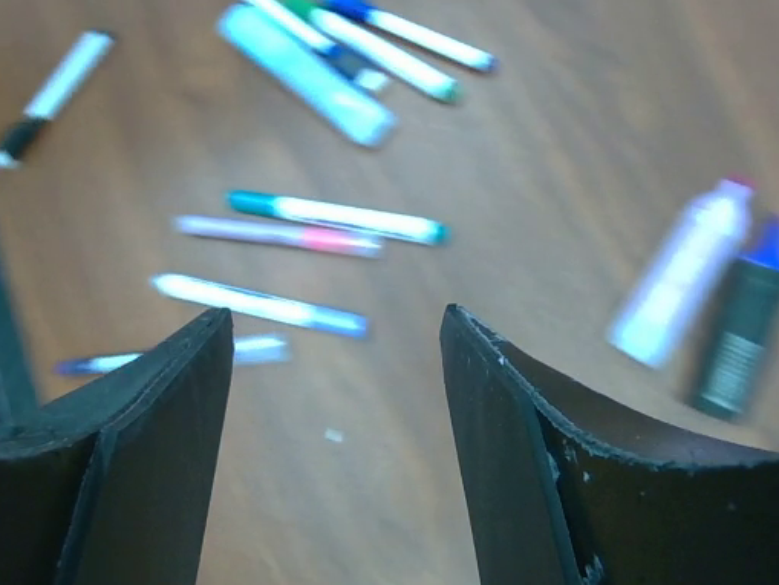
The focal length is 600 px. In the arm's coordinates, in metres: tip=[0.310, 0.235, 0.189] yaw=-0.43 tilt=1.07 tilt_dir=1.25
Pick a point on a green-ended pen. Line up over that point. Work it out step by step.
Green-ended pen: pixel (401, 227)
Going straight down, the gripper lands at: (405, 341)
Gap right in the image ≈ 0.000 m
Gap up in the image ≈ 0.060 m
Image right, in the arm's axes = (cos(yaw), sin(yaw)) = (cos(-0.43), sin(-0.43)) = (0.909, -0.417)
Image up, in the arm's axes = (-sin(yaw), cos(yaw)) = (0.417, 0.909)
Move = gap right · image right + gap up · image up = 0.000 · (0.909, -0.417) + 0.060 · (0.417, 0.909) = (0.025, 0.055) m
New position = tip + move = (0.310, 0.235) + (0.025, 0.055) = (0.335, 0.290) m
Length of the move = √(0.025² + 0.055²) = 0.060 m
Lined up already (within 0.02 m)? 0.060 ≥ 0.02, so no
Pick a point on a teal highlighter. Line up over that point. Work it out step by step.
Teal highlighter: pixel (245, 25)
Going straight down, the gripper lands at: (405, 341)
Gap right in the image ≈ -0.089 m
Gap up in the image ≈ 0.184 m
Image right, in the arm's axes = (cos(yaw), sin(yaw)) = (cos(-0.43), sin(-0.43)) = (0.909, -0.417)
Image up, in the arm's axes = (-sin(yaw), cos(yaw)) = (0.417, 0.909)
Move = gap right · image right + gap up · image up = -0.089 · (0.909, -0.417) + 0.184 · (0.417, 0.909) = (-0.004, 0.204) m
New position = tip + move = (0.310, 0.235) + (-0.004, 0.204) = (0.306, 0.439) m
Length of the move = √((-0.004)² + 0.204²) = 0.204 m
Lined up already (within 0.02 m)? 0.204 ≥ 0.02, so no
